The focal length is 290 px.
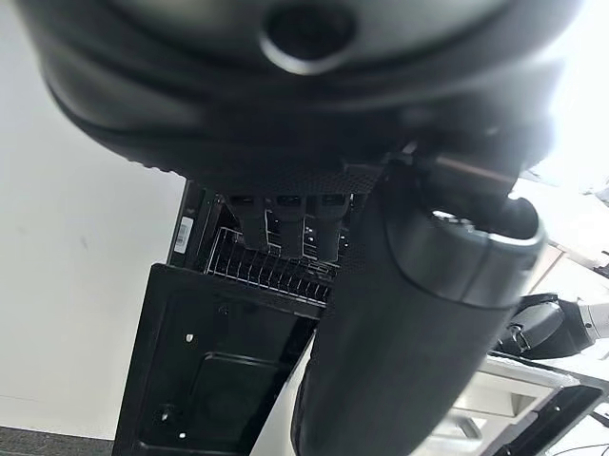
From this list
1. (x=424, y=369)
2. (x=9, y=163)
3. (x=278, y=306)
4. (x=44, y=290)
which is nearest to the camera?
(x=424, y=369)

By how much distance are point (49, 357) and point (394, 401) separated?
64.5 cm

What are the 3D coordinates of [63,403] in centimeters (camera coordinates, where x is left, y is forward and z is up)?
(48.0, 53.5, -30.4)

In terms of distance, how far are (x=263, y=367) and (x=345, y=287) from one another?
0.243 metres

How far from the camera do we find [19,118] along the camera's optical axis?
1.057ft

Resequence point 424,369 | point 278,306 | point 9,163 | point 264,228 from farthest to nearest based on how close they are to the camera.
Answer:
1. point 9,163
2. point 278,306
3. point 264,228
4. point 424,369

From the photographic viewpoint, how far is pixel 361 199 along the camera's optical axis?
101mm

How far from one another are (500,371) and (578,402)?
176 mm

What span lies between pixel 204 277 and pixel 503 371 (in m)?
0.333

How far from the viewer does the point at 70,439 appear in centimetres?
56.1

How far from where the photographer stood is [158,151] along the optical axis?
2.43 inches

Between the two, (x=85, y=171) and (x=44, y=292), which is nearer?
(x=85, y=171)

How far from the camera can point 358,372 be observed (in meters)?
0.070

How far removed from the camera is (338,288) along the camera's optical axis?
0.241 feet

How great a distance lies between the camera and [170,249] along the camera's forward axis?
426 millimetres

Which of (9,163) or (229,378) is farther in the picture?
(9,163)

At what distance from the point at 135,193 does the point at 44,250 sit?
0.521 ft

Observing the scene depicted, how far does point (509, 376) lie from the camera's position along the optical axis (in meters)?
0.328

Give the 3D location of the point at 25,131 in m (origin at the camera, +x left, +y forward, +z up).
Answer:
(0.342, 0.330, 0.129)

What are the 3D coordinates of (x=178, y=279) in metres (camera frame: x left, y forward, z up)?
(0.112, 0.230, -0.031)

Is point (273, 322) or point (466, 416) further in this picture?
point (466, 416)

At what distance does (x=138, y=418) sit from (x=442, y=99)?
1.244 ft

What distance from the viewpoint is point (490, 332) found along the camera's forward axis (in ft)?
0.197
